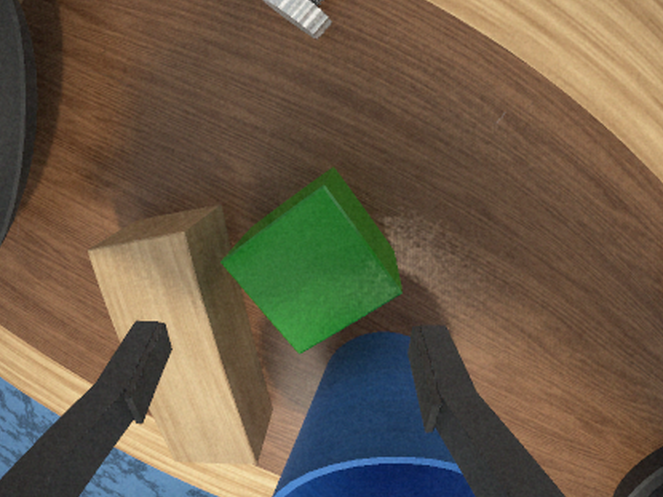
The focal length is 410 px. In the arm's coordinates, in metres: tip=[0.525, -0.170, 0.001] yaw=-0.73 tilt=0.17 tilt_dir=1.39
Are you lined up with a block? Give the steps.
Block: at (315, 262)
Spot straight below the gripper: (302, 290)
Error right in the image ≈ 0.005 m
Error up in the image ≈ 0.011 m
Image right, in the arm's axes = (cos(yaw), sin(yaw)) = (cos(-0.73), sin(-0.73)) = (0.745, -0.667)
Image up, in the arm's axes = (-sin(yaw), cos(yaw)) = (0.667, 0.745)
Move = error right × image right + error up × image up = 0.005 × (0.745, -0.667) + 0.011 × (0.667, 0.745) = (0.011, 0.005) m
New position = tip + move = (0.525, -0.170) + (0.011, 0.005) = (0.536, -0.165) m
Length of the move = √(0.011² + 0.005²) = 0.012 m
Lined up (within 0.02 m)? 0.012 < 0.02, so yes
